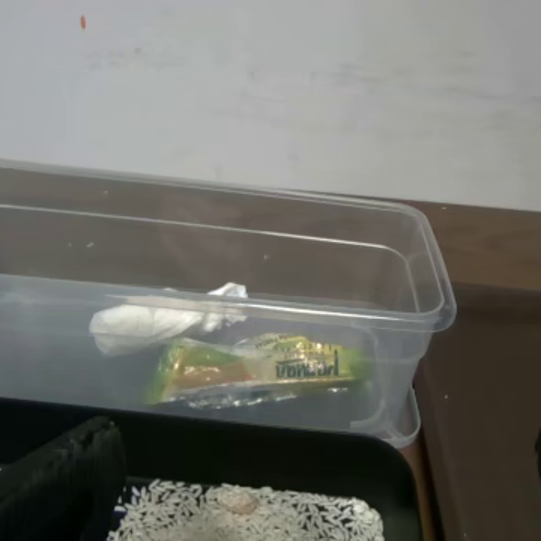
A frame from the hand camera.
[INFO] fingertips to the white tissue: 185 millimeters
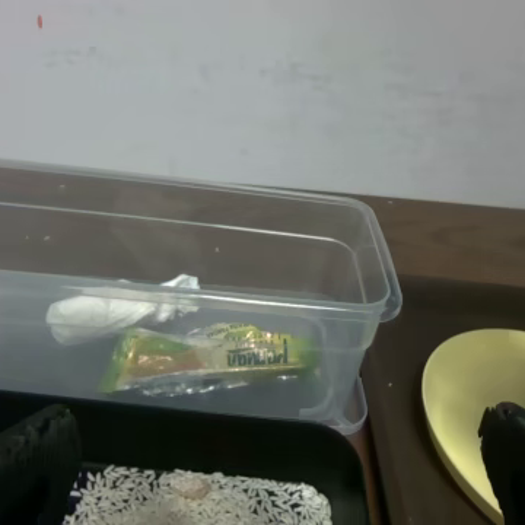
[INFO] fingertips to the white tissue: 185 millimeters
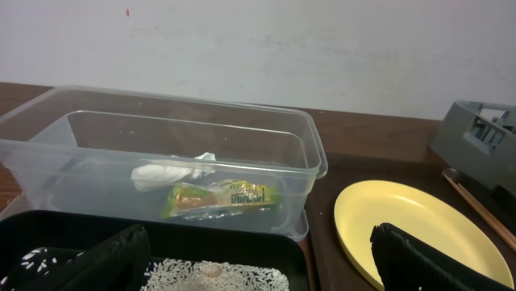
[INFO] fingertips to the black tray located at column 40, row 229: 252 millimeters
